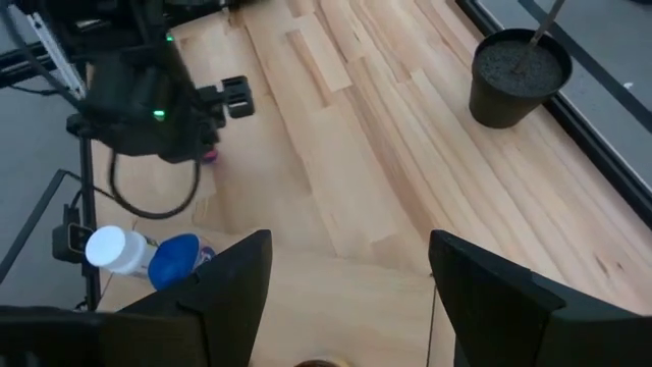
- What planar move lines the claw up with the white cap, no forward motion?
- The sideways and vertical offset from the gripper's axis to the white cap is 23.4 cm left and 12.6 cm down.
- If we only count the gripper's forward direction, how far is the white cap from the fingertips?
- The gripper's remaining advance to be level with the white cap is 20.1 cm.
